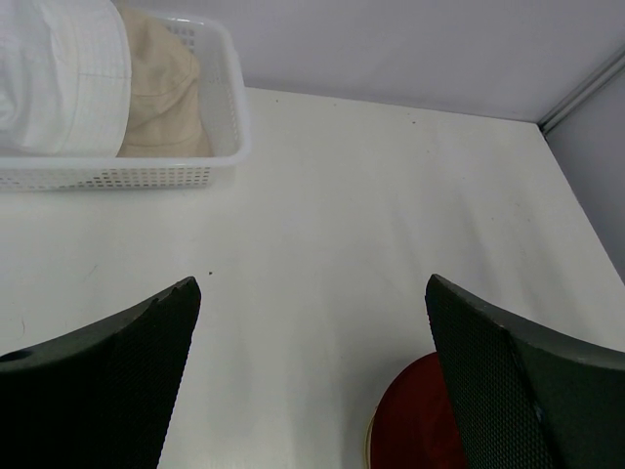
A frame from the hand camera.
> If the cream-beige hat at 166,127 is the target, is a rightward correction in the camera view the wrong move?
yes
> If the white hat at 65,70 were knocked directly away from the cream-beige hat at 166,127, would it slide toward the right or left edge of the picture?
left
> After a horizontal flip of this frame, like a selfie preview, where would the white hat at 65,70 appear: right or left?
right
